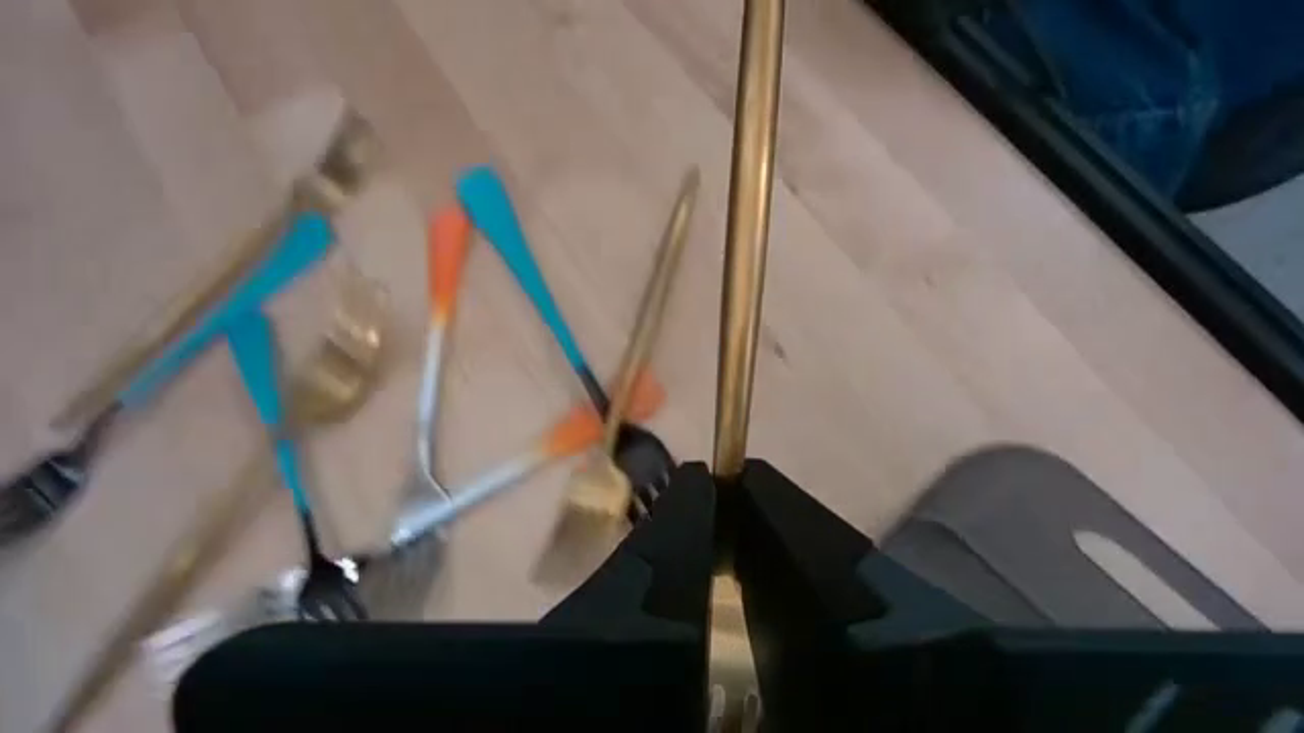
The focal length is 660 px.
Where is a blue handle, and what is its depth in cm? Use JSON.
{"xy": [306, 243], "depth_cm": 29.4}
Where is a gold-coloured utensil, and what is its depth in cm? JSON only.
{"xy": [333, 383], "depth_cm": 26.8}
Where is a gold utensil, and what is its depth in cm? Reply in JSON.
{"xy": [329, 186], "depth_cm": 30.2}
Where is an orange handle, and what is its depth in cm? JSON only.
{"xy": [451, 224], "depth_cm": 29.1}
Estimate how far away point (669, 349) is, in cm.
27.0
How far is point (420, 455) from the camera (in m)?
0.259
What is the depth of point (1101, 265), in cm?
27.1
